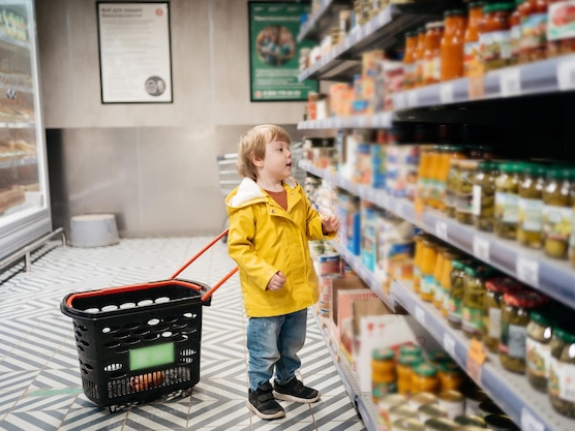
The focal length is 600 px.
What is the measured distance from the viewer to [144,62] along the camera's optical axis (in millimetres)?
7356

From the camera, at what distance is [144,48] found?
7.35 meters

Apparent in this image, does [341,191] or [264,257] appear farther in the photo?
[341,191]

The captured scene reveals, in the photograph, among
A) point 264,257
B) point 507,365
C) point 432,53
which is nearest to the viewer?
point 507,365

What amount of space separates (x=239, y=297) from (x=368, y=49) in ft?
8.48

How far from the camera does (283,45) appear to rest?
298 inches

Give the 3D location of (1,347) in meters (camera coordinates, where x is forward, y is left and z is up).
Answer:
(3.86, 1.83, -0.85)

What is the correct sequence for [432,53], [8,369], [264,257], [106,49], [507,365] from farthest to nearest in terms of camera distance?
[106,49] > [8,369] > [264,257] > [432,53] > [507,365]

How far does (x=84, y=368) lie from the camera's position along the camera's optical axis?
9.36ft

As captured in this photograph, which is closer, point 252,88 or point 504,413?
point 504,413

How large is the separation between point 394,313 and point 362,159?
0.72 metres

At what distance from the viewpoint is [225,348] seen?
3.79 metres

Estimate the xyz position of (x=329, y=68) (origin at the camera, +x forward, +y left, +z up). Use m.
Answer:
(4.11, -0.29, 1.00)

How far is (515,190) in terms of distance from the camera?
5.44ft

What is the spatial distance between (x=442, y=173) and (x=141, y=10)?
20.3ft

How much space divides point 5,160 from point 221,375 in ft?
12.2

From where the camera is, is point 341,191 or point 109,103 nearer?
point 341,191

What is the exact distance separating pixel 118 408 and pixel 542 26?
8.12 feet

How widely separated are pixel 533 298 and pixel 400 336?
81cm

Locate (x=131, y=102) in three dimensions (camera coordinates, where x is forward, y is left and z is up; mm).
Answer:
(7398, 1907, 1381)

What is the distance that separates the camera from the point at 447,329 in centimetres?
193

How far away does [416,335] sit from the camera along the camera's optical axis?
7.84 feet

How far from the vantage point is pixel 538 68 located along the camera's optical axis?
130 cm
